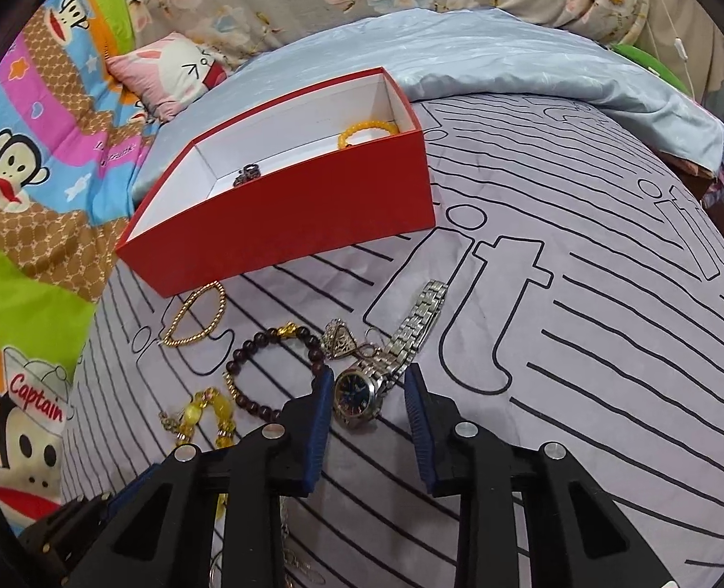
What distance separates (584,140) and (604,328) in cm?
20.4

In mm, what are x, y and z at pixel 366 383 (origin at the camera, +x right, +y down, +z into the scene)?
(2, 38, 124)

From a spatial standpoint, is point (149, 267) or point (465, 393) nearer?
point (465, 393)

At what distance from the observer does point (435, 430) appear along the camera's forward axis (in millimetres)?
78

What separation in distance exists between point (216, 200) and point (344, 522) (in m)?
0.173

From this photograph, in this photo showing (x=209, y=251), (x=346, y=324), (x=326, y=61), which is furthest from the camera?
(x=326, y=61)

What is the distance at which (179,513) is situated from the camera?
1.71 inches

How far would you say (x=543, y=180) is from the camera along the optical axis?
6.95 inches

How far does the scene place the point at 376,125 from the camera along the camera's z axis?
0.898 ft

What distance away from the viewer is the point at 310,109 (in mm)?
263

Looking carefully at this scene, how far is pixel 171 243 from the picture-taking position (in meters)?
0.167

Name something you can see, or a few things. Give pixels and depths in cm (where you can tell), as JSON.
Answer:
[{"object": "grey sheet", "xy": [583, 315], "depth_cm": 12.0}, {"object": "pink bunny pillow", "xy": [176, 70]}, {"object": "pale blue quilt", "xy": [488, 46]}]

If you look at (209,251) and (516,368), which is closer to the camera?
(516,368)

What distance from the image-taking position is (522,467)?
0.203ft

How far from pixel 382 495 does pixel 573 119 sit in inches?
14.63

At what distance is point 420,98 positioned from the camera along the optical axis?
0.955 ft

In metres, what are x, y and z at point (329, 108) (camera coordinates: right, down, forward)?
(-0.035, -0.192, 0.264)

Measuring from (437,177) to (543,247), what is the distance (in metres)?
0.095
